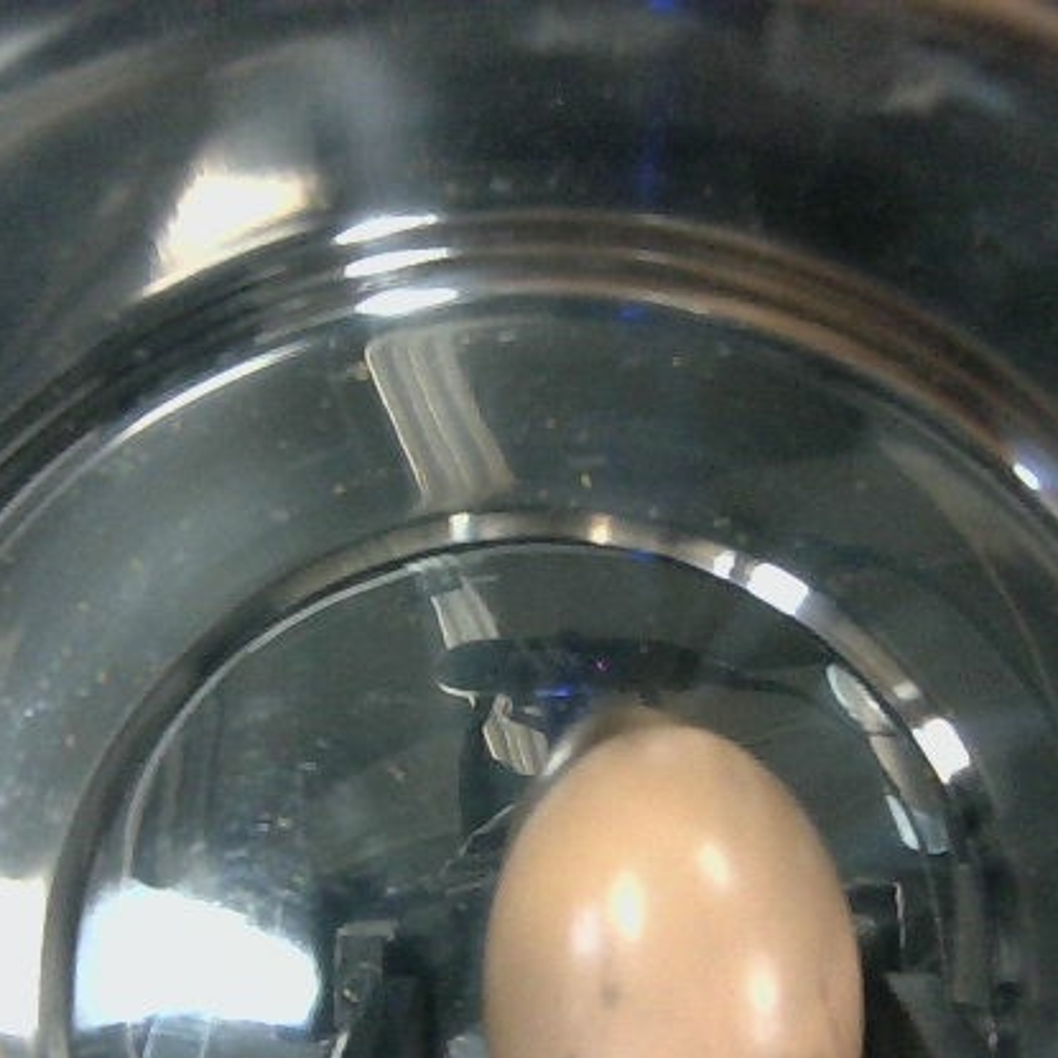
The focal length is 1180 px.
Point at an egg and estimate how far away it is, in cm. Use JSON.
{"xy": [676, 982], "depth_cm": 13.5}
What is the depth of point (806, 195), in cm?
15.6
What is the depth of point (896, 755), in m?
0.17
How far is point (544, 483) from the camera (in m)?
0.17
